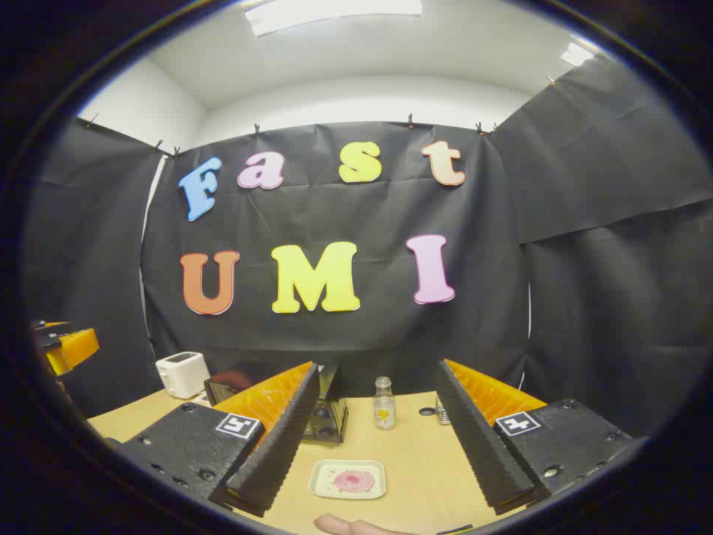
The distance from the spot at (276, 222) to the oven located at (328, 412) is 32.9 inches.
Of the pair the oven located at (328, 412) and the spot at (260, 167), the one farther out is the spot at (260, 167).
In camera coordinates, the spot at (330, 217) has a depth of 38.1 inches.
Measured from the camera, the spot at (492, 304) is 35.0 inches away.
